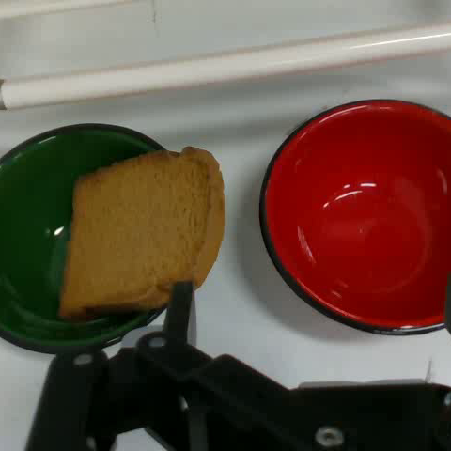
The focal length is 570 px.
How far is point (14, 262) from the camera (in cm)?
38.2
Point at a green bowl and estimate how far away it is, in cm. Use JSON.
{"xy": [4, 244], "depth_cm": 37.9}
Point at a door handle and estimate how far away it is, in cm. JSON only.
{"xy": [231, 64], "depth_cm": 31.7}
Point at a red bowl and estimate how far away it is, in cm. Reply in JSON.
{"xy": [388, 213], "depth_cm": 39.2}
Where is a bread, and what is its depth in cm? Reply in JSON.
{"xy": [142, 232], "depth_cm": 33.8}
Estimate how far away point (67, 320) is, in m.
0.364
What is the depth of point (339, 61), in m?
0.315
